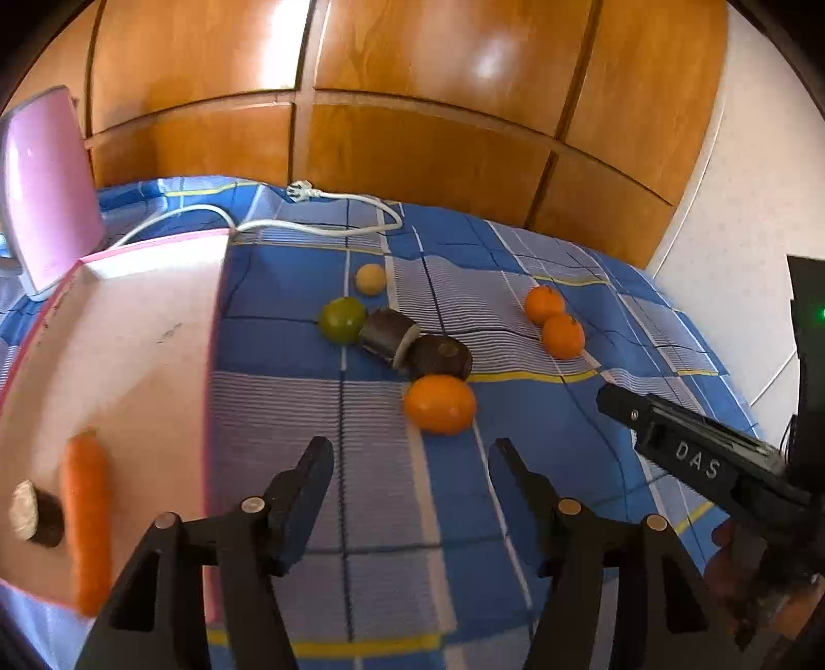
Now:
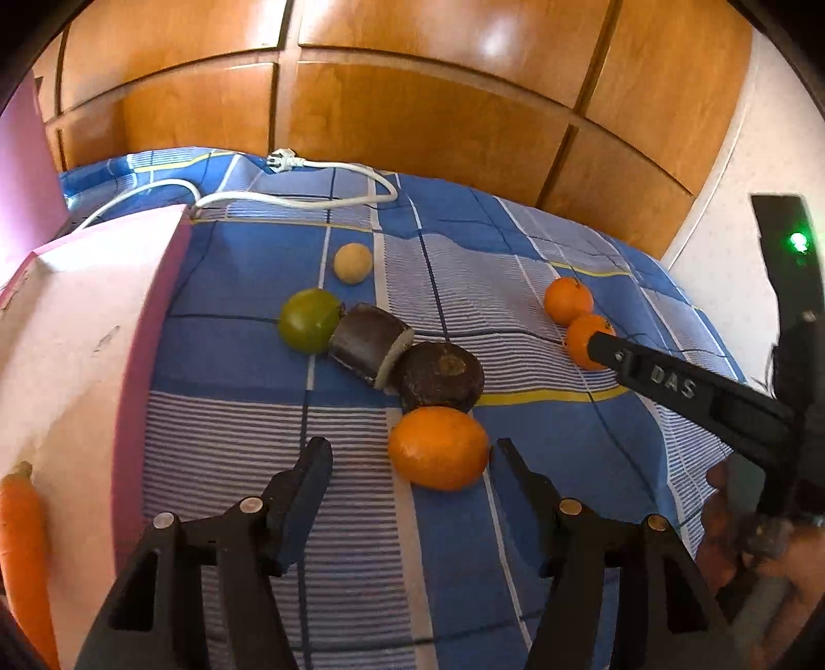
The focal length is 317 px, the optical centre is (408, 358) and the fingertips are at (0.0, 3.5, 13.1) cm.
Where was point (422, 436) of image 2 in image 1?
[427, 395]
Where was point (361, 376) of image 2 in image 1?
[383, 358]
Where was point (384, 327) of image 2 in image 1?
[399, 324]
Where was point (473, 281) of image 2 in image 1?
[466, 292]
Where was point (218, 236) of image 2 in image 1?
[256, 257]
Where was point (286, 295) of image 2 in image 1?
[322, 302]
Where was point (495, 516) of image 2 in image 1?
[484, 457]
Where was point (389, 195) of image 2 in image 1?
[395, 224]
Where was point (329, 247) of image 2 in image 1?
[350, 267]
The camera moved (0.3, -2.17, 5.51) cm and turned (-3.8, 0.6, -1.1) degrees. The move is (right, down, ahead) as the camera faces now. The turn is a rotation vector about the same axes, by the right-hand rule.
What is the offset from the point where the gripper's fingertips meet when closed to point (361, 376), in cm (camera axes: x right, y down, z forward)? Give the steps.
Same point in image 1: (383, 358)
Lens distortion: small
With the camera's turn undone = (383, 358) rotated by (3.8, -0.6, 1.1) degrees = (380, 336)
Disparity in y = 336 - 376 = -40 px
Pixels from centre = 336 - 358 = -22 px
Depth = (focal length * move down - pixels from centre * move ahead) / disparity = (317 * (-2.17) - (-22) * 5.51) / (-40) = (-687.89 - (-121.22)) / (-40) = -566.67 / (-40) = 14.2 cm
Right of the camera = (x - centre x) * depth / focal length = (361 - 408) * 14.2 / 317 = -2.1 cm
Down from the camera = (y - centre y) * depth / focal length = (376 - 358) * 14.2 / 317 = 0.8 cm
Offset = (right, down, depth) - fingertips = (-2.1, 0.8, 14.2) - (0.0, 3.5, 13.1) = (-2.1, -2.7, 1.1) cm
Between the fingers? no
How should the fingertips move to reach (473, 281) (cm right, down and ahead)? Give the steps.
Same point in image 1: (466, 292)
Lens distortion: too large to triangulate
Depth ~ 23.1 cm
Right of the camera ~ 4.9 cm
Down from the camera ~ -5.8 cm
Offset = (right, down, depth) - fingertips = (4.9, -5.8, 23.1) - (0.0, 3.5, 13.1) = (4.9, -9.3, 10.0) cm
Between the fingers? no
